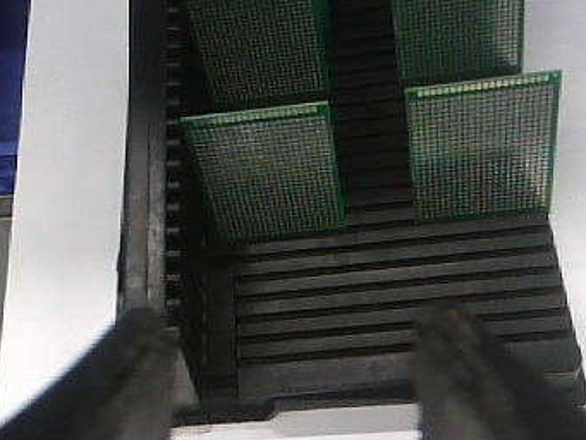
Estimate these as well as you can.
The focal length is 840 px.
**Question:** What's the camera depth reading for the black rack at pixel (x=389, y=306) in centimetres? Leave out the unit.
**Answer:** 36.8

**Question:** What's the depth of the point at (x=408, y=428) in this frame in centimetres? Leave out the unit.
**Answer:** 37.2

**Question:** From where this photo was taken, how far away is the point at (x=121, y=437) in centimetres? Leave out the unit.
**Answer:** 9.4

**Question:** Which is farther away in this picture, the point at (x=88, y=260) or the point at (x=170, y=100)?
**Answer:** point at (x=88, y=260)

